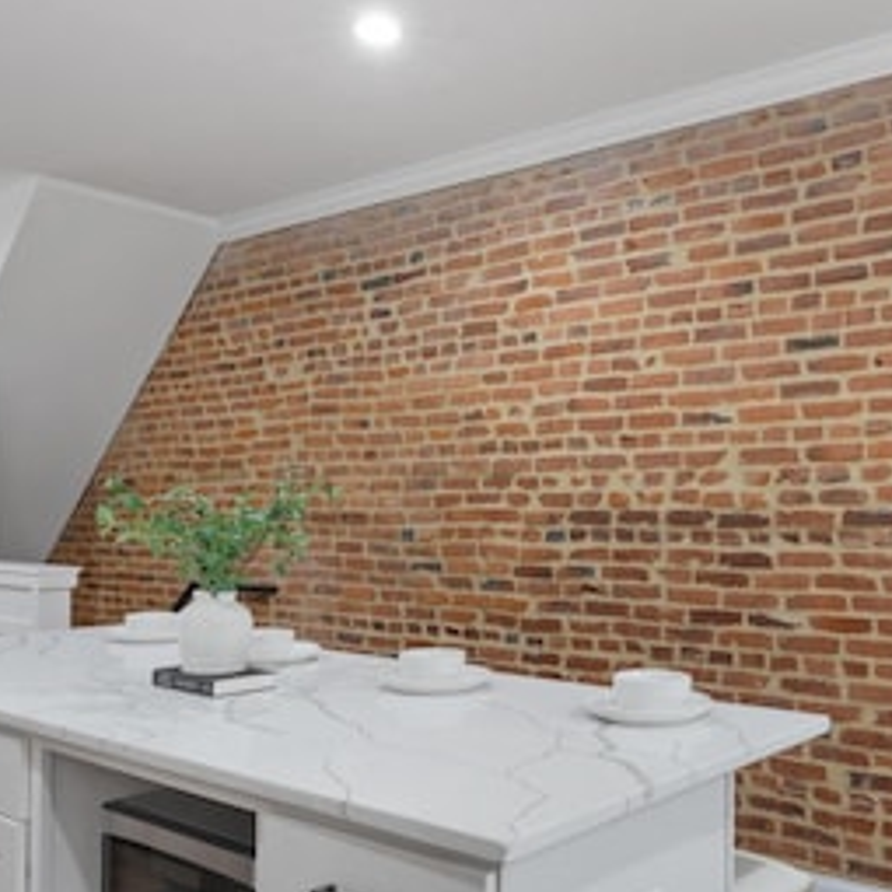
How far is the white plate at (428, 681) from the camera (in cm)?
227.9
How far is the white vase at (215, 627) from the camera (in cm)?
233.4
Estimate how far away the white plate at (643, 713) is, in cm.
191.6
